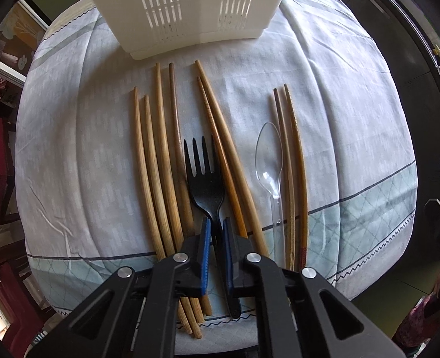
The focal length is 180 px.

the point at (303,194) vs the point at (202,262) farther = the point at (303,194)
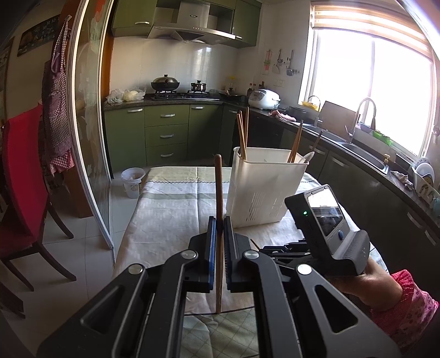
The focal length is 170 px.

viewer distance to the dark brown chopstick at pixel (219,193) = 139 mm
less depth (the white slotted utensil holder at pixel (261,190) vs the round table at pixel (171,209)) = the white slotted utensil holder
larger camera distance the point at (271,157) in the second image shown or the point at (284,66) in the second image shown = the point at (284,66) in the second image shown
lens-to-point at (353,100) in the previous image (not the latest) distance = 146 mm
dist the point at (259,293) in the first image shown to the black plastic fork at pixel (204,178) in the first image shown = 89 mm
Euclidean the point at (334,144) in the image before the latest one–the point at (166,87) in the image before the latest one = 160 mm
